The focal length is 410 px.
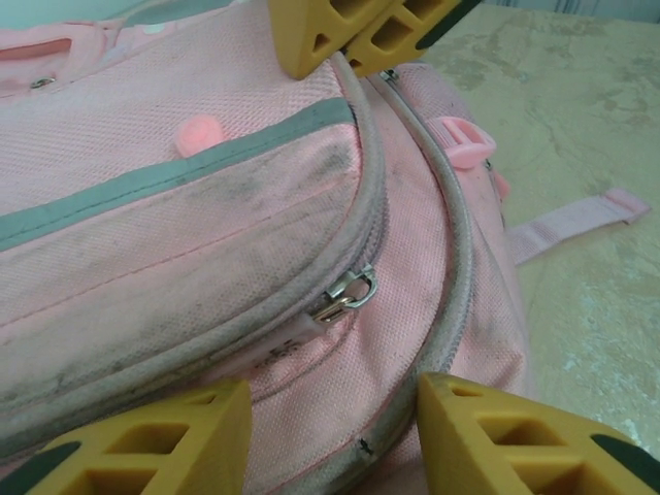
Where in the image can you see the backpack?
(206, 237)

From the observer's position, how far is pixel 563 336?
0.659 ft

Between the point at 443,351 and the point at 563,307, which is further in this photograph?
the point at 563,307

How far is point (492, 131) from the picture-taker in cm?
32.2

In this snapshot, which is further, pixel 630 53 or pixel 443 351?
pixel 630 53

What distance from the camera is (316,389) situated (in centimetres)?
9.5

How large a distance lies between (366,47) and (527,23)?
1.511ft

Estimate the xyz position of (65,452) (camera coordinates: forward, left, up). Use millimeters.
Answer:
(63, 41, -32)

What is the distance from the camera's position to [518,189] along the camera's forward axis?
274 millimetres

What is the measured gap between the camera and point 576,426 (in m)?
0.066

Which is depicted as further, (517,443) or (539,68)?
(539,68)

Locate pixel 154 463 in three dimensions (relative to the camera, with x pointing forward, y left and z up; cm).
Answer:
(5.9, 2.6, -3.2)

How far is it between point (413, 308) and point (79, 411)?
0.076 m

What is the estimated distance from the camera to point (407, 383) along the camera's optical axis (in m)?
0.092

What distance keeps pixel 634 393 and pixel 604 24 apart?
17.83 inches

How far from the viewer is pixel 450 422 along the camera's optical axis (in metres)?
0.069

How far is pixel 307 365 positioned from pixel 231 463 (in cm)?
2.7

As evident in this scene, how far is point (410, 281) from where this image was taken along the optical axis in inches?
4.13
